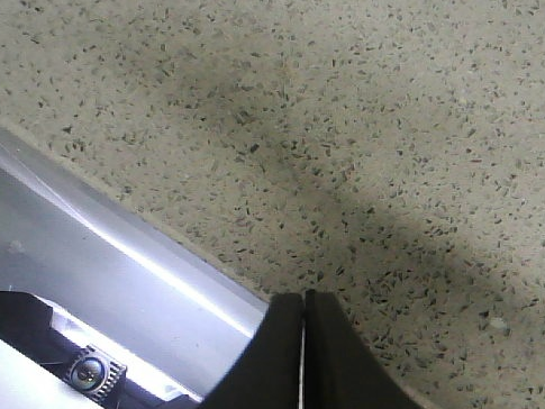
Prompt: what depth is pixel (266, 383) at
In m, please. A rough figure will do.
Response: 0.08 m.

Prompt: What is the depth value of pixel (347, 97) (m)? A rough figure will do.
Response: 0.21 m.

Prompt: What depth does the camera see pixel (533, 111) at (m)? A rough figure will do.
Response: 0.21 m.

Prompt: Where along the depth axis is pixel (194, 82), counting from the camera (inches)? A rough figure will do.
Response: 8 in.

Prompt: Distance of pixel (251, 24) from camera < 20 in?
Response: Yes.

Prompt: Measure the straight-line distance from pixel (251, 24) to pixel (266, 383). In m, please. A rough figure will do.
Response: 0.17 m.

